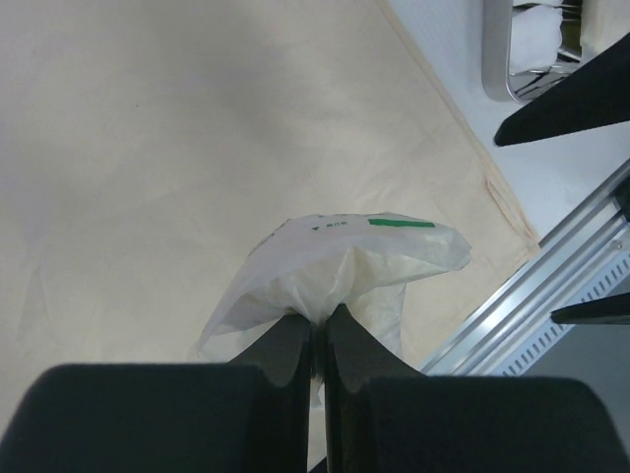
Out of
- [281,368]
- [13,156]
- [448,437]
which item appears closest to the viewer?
[448,437]

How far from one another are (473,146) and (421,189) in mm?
74

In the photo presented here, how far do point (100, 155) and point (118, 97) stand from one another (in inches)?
2.01

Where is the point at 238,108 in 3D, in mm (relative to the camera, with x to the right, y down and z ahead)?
(-74, -117, 343)

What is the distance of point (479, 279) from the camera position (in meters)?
0.451

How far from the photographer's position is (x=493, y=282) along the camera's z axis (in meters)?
0.457

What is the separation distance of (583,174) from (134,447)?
548 millimetres

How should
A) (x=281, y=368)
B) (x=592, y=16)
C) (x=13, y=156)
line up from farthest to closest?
(x=592, y=16) → (x=13, y=156) → (x=281, y=368)

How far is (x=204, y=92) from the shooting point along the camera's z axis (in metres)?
0.332

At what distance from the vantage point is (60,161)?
31.7 centimetres

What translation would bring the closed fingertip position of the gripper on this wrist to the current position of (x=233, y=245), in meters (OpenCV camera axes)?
(-0.084, -0.014, 0.222)

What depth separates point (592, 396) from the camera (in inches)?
1.26

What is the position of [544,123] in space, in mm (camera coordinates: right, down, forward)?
(83, -43, 141)

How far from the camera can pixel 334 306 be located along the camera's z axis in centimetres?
11.2

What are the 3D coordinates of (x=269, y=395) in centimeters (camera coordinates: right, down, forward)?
(-0.6, 1.7, 4.1)

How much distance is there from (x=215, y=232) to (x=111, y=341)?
5.68 inches

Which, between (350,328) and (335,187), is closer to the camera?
(350,328)

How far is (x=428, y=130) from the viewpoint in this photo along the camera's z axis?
39.2 cm

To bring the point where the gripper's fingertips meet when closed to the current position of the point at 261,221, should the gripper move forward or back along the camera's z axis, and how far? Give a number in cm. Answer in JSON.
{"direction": "forward", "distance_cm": 22.3}

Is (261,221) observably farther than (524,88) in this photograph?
No

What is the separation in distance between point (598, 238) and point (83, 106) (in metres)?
0.584

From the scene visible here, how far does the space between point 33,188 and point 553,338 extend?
1.987ft

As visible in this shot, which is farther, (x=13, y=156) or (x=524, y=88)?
(x=524, y=88)

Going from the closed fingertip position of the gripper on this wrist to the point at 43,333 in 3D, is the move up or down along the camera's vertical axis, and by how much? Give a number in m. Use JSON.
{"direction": "down", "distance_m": 0.066}

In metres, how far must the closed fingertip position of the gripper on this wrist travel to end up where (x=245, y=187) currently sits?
0.233

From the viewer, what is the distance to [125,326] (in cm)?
36.3

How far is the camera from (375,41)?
0.358 meters
